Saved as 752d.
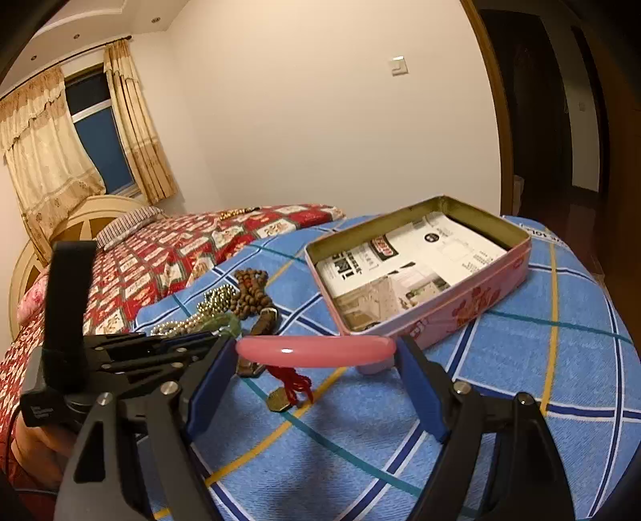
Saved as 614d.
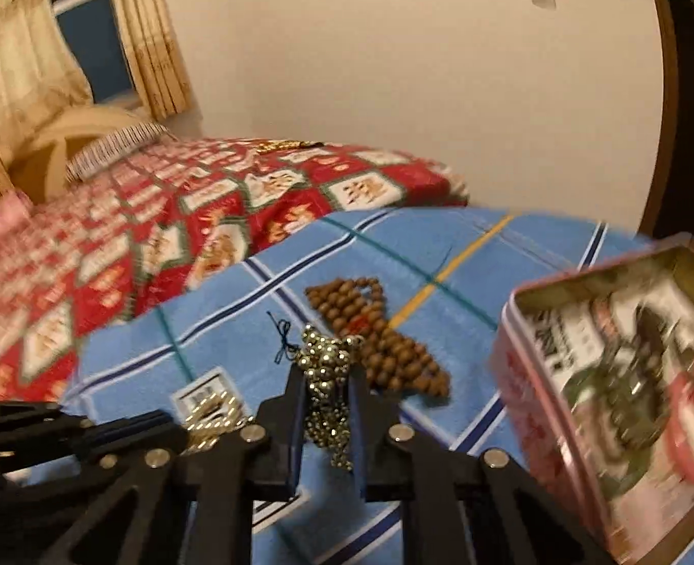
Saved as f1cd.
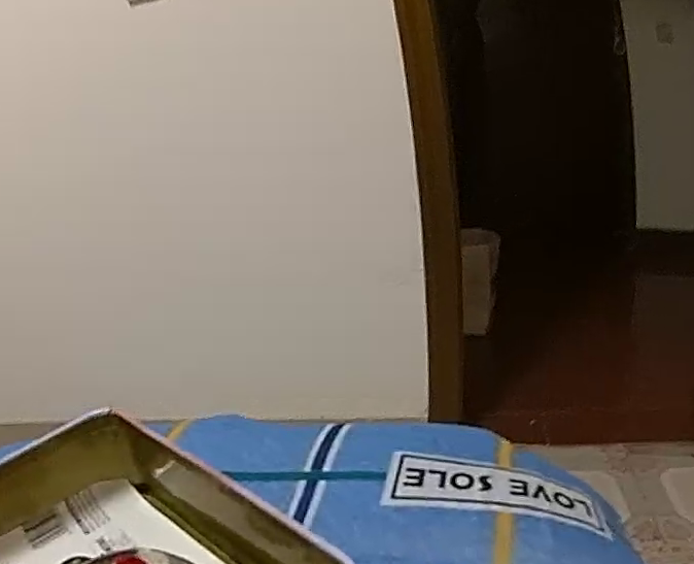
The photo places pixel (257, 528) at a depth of 18 cm.
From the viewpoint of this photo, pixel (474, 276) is 185 cm away.
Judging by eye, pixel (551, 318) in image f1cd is 211 cm from the camera.
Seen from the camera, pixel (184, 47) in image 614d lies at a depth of 142 cm.
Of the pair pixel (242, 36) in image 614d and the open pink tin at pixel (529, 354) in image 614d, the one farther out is pixel (242, 36) in image 614d.
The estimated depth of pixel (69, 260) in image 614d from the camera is 34 cm.
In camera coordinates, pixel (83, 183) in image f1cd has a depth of 118 cm.
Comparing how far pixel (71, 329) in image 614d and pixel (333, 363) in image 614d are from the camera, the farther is pixel (71, 329) in image 614d.
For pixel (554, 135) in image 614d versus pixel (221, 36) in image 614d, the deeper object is pixel (221, 36) in image 614d.
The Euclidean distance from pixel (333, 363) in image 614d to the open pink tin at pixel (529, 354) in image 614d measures 8 cm.
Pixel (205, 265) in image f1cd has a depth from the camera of 123 cm.
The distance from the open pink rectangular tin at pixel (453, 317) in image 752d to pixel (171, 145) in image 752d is 248 cm.
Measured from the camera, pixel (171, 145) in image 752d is 178 cm away.
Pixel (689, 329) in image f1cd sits 201 cm from the camera.
